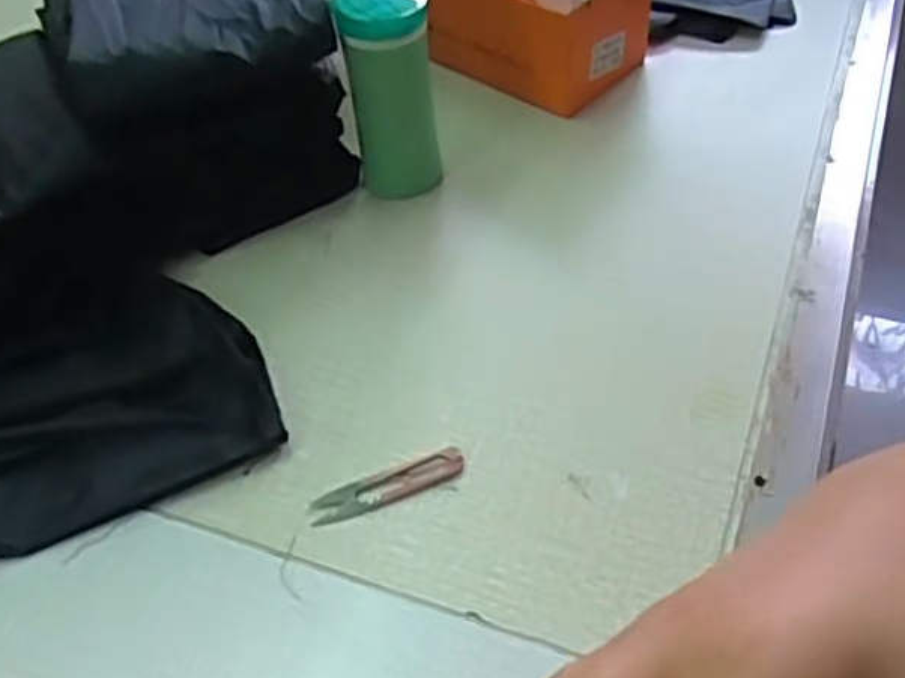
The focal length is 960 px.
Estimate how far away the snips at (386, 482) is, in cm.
64.2
